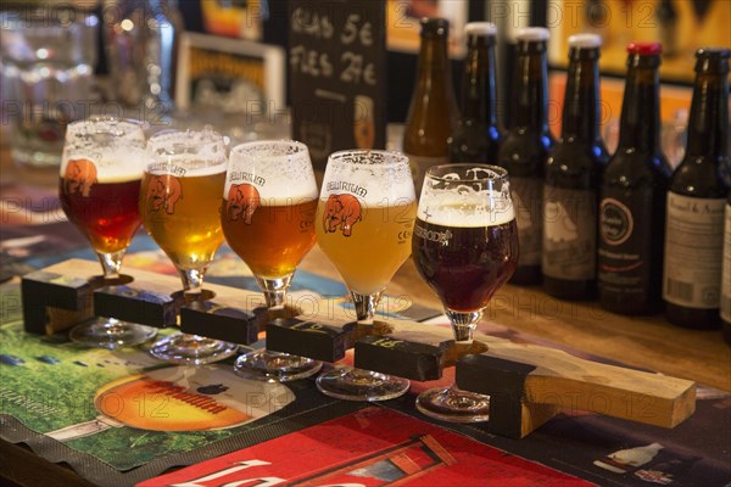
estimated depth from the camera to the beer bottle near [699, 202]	124 centimetres
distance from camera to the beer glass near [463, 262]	108 centimetres
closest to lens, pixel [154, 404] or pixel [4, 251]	Pixel [154, 404]
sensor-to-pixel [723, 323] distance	124 centimetres
